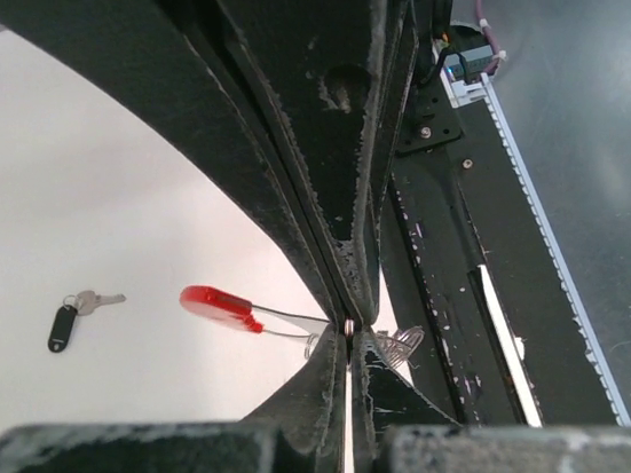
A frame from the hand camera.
<question>How far must I push the gripper forward so the fingertips line up with the black-headed key @ (64, 326)? Reply in plain English.</question>
<answer>The black-headed key @ (64, 326) is 19.0 cm ahead.</answer>
<question>Would you say the black-headed key @ (64, 326) is left or right of the gripper? Reply in plain English.</question>
<answer>Left!</answer>
